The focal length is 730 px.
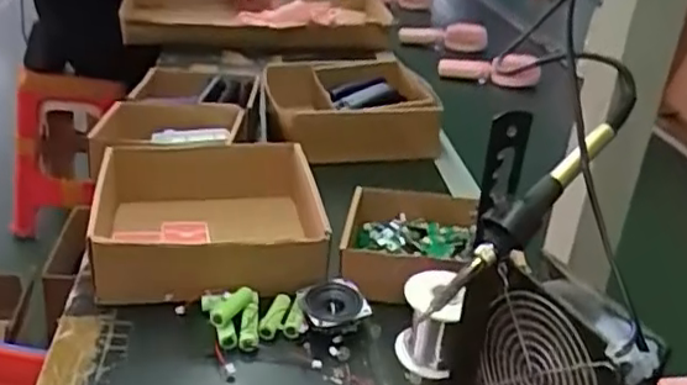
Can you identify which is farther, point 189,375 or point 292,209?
point 292,209

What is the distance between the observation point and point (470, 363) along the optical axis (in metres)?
0.564

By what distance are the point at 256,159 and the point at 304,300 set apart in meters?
0.210

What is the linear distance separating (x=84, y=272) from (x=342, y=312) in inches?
9.98

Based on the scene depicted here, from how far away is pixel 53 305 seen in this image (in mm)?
1398

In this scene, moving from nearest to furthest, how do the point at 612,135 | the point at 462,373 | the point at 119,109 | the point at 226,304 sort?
the point at 612,135
the point at 462,373
the point at 226,304
the point at 119,109

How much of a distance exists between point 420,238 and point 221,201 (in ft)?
0.809

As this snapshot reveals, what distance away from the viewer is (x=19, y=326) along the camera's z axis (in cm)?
131.3

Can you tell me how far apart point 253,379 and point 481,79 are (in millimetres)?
864

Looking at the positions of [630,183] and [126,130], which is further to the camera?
[126,130]

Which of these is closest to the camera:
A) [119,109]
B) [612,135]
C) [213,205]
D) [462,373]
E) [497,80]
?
[612,135]

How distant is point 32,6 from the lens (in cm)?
186.3

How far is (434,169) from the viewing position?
38.90 inches

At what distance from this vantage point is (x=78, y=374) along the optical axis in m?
0.555

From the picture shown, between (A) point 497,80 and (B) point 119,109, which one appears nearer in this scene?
(B) point 119,109

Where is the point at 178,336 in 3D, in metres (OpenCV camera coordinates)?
(-0.138, 0.120, 0.608)

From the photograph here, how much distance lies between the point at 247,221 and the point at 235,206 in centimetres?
2.6

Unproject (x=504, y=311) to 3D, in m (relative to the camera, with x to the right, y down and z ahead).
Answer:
(0.112, 0.083, 0.504)

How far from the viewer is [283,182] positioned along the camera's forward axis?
804mm

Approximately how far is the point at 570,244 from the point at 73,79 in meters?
1.544

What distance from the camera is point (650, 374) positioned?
0.438 meters

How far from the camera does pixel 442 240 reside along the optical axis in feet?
2.356

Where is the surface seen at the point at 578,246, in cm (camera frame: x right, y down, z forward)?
(17.9, 4.1, 55.3)
